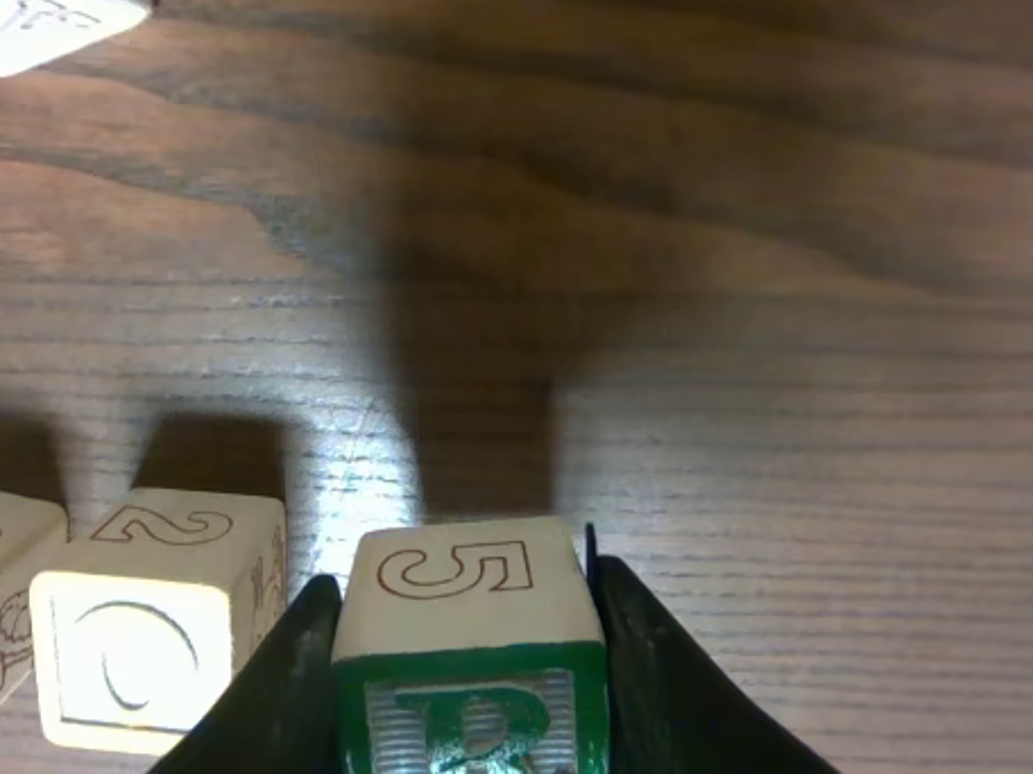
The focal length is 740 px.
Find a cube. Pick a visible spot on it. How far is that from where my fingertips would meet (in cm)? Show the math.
Where the fingertips would meet: pixel (446, 632), depth ~ 9.5 cm
Cube: pixel (467, 637), depth ~ 7.9 cm
Forward = object depth - fingertip depth = 7.9 - 9.5 = -1.6 cm
Right of the fingertips ~ 0.2 cm
Down from the fingertips ~ -0.5 cm
Straight-line distance = sqrt(forward**2 + right**2 + down**2) = sqrt((-1.6)**2 + 0.2**2 + (-0.5)**2) = 1.7 cm
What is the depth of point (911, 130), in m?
0.112
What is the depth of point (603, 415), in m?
0.125
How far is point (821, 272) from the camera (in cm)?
11.8
